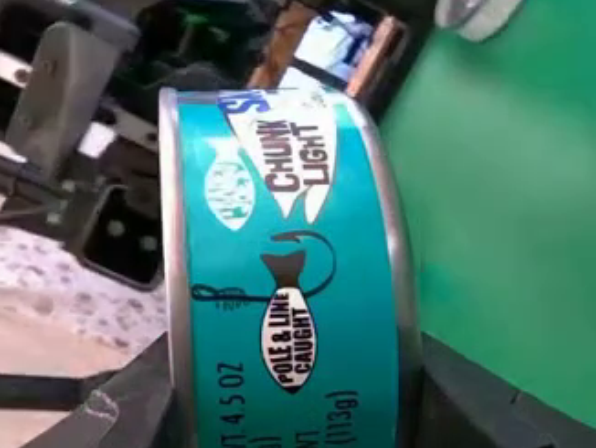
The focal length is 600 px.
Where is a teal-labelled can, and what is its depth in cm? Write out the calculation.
Pixel: (287, 266)
Endpoints: (170, 322), (413, 306)
Span in the image = √((413 - 170)² + (322 - 306)²) = 244 px
Actual span ≈ 3.4 cm
Depth = focal length · actual span / span in the image = 600 · 3.4 / 244 = 8.4 cm
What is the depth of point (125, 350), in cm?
325.7
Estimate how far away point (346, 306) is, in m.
0.08
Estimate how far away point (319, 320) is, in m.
0.08
